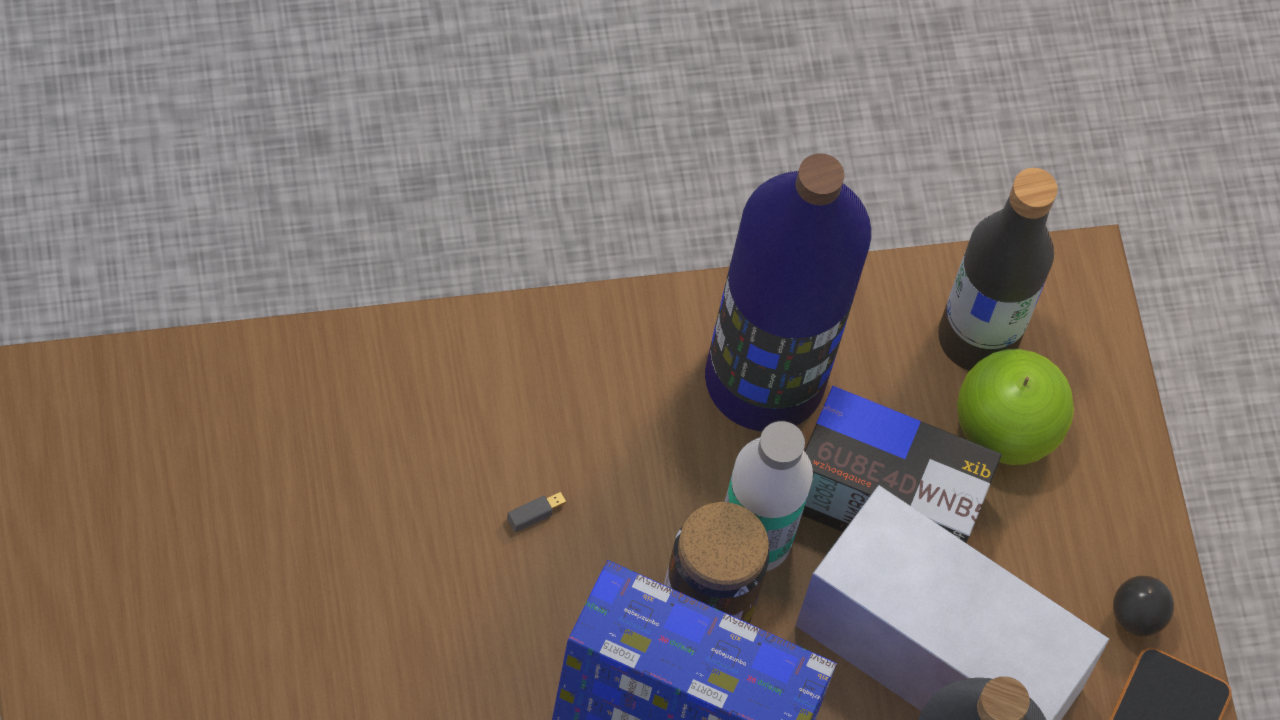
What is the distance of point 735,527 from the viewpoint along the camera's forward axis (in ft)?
8.694

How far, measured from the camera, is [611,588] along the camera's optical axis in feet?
8.333

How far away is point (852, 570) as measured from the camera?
2670 millimetres

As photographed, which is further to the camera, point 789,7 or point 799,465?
point 789,7

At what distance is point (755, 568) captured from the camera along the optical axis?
8.657 ft

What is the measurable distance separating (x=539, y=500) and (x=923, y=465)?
27.1 cm

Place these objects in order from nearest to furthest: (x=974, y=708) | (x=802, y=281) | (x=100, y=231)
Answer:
(x=974, y=708) < (x=802, y=281) < (x=100, y=231)

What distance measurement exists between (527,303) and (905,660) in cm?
39.3

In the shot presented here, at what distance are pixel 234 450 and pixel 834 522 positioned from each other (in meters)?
0.426

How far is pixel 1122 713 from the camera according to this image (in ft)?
8.988

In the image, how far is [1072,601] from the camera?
2.782 metres

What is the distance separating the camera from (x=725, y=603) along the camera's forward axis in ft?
8.720

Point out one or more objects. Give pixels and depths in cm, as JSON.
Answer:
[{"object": "box", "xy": [894, 462], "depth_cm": 273.2}]

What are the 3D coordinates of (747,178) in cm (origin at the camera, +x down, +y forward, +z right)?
(-16.6, 360.0, 9.8)

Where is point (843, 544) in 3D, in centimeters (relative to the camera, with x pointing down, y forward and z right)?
(12.6, 267.8, 13.9)

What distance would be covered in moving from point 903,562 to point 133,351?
572 mm

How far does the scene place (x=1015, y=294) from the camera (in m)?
2.738

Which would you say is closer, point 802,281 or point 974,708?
point 974,708
